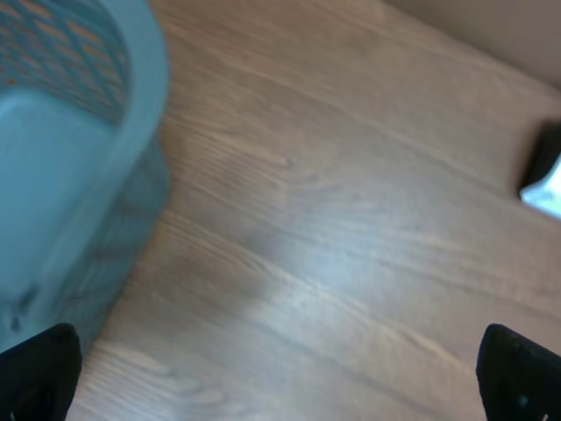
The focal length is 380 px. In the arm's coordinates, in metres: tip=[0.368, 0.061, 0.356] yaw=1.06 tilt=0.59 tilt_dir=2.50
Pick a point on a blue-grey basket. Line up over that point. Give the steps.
Blue-grey basket: pixel (33, 179)
Where the gripper would land: (244, 279)
Gap right in the image ~ -0.247 m
Gap up in the image ~ 0.111 m
Image right, in the arm's axes = (cos(yaw), sin(yaw)) = (cos(1.06), sin(1.06)) = (0.489, 0.872)
Image up, in the arm's axes = (-sin(yaw), cos(yaw)) = (-0.872, 0.489)
Move = gap right * image right + gap up * image up = -0.247 * (0.489, 0.872) + 0.111 * (-0.872, 0.489) = (-0.218, -0.161) m
Goal = tip + move = (0.368, 0.061) + (-0.218, -0.161) = (0.150, -0.100) m
Length of the move = sqrt((-0.218)**2 + (-0.161)**2) = 0.271 m
Lined up to begin with (within 0.02 m)? 0.271 >= 0.02, so no
